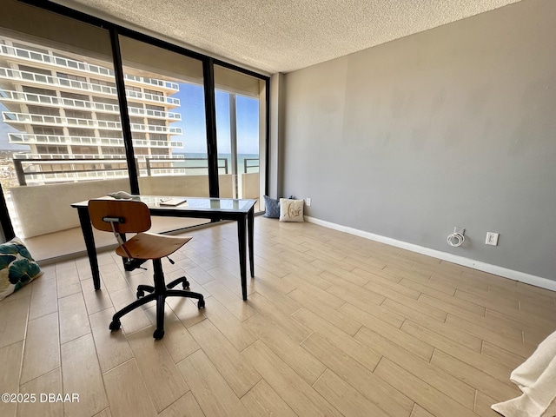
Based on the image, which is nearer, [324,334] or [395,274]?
[324,334]

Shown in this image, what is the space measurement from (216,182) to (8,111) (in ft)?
6.83

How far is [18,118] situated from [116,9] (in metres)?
1.36

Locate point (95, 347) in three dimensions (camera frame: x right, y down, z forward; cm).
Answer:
(-110, 83, 132)

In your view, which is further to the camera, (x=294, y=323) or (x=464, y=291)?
(x=464, y=291)

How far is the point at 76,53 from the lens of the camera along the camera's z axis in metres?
2.20

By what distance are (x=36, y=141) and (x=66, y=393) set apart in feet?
7.51

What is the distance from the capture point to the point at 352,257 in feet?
8.40

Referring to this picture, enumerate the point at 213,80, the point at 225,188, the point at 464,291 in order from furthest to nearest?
the point at 225,188 > the point at 213,80 > the point at 464,291

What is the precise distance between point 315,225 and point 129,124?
288 cm

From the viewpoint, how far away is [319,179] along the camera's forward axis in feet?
11.7

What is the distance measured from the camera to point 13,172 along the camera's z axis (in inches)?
81.4

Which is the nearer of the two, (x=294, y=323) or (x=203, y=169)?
(x=294, y=323)

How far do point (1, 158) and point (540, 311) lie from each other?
472 cm

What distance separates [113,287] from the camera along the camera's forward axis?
1887 mm

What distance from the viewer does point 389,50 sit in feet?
8.51

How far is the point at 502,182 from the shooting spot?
2104mm

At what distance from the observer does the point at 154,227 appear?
10.4ft

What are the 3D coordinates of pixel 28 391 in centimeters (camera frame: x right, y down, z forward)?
(-122, 89, 107)

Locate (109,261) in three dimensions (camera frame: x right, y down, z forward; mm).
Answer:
(-1792, 557, 2340)

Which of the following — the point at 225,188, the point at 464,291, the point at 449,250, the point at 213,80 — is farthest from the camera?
the point at 225,188

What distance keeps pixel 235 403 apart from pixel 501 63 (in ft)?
10.8

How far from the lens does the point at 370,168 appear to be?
297 cm
